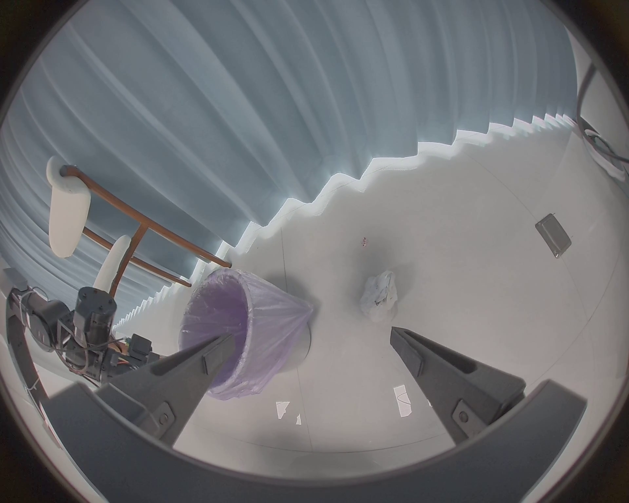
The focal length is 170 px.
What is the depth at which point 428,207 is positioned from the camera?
44.5 cm

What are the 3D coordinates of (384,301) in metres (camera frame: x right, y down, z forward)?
(0.140, 0.100, 0.315)

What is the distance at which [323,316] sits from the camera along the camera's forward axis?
1.405 feet

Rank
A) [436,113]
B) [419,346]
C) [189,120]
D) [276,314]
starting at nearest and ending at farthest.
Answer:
[419,346] → [276,314] → [189,120] → [436,113]

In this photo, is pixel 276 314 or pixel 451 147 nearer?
pixel 276 314

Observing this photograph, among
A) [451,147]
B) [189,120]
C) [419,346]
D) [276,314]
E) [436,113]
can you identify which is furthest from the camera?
[451,147]

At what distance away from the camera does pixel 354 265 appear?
46.5cm

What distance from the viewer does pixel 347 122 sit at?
41.8cm

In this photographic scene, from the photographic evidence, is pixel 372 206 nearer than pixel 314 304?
No

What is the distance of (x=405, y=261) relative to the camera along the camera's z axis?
40.4 centimetres

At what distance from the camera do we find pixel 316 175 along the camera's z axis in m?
0.587

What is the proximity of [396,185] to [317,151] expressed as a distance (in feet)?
1.002

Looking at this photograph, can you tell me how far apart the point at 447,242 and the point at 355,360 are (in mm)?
374

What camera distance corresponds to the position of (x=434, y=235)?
399mm

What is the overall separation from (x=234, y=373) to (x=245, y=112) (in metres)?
0.535

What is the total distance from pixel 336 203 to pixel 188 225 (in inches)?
25.28

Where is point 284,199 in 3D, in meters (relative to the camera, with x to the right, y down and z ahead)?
(-0.123, -0.217, 0.685)

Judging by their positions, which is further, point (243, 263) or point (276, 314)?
point (243, 263)

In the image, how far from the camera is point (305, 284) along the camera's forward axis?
503mm

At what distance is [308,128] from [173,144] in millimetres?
410

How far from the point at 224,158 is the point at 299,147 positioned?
0.239m

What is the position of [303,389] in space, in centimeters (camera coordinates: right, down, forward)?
(-2.5, 34.1, 34.6)

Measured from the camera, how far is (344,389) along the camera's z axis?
0.313 meters
